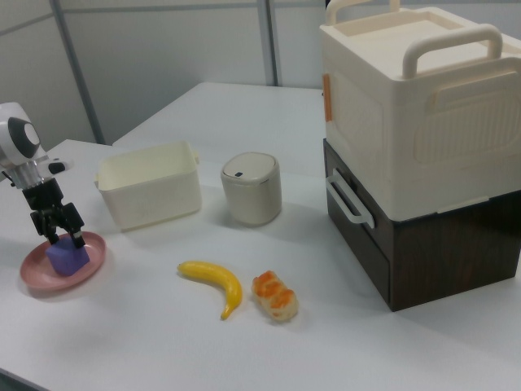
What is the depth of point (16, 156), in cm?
98.2
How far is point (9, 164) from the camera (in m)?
0.991
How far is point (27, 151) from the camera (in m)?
0.994
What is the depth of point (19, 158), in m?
0.990
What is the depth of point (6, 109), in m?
1.030
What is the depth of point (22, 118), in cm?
105.8
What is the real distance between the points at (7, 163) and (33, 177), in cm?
9.1
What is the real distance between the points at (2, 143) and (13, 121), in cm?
5.1
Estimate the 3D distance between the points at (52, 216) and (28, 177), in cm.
10.0
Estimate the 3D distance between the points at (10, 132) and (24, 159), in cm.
6.2
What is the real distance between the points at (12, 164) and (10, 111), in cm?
12.2
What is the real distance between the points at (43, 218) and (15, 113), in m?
0.243
